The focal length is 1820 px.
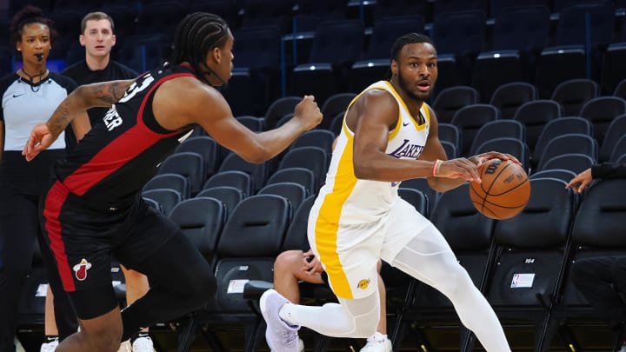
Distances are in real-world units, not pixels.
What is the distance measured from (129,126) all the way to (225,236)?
6310 millimetres

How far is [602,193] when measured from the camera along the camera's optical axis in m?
12.5

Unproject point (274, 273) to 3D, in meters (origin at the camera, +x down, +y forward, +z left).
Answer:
(0.69, 12.90, 0.27)

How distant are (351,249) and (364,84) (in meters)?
13.1

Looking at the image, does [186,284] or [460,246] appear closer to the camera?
[186,284]

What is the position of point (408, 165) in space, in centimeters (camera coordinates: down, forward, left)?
(-5, 860, -45)

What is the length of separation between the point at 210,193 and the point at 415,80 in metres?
6.94

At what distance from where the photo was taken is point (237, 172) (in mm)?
17103

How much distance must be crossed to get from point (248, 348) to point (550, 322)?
232cm

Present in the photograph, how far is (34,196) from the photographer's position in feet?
35.7

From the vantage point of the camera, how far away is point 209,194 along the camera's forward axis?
1616 centimetres

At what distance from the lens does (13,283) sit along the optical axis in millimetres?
10672

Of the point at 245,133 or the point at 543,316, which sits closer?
the point at 245,133

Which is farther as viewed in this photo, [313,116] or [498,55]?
[498,55]

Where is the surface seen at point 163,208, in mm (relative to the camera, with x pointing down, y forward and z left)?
(282, 15973, 1309)

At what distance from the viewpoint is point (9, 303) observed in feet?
34.9

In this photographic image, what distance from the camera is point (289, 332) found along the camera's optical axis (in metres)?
11.1

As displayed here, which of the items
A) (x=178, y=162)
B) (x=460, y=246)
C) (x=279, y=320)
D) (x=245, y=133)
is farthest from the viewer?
(x=178, y=162)

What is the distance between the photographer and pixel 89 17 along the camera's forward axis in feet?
40.3

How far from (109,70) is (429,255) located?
11.6ft

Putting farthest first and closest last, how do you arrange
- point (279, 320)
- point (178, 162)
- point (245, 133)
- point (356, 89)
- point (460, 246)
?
point (356, 89), point (178, 162), point (460, 246), point (279, 320), point (245, 133)

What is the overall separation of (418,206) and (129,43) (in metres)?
13.5

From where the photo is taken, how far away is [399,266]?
9.75 m
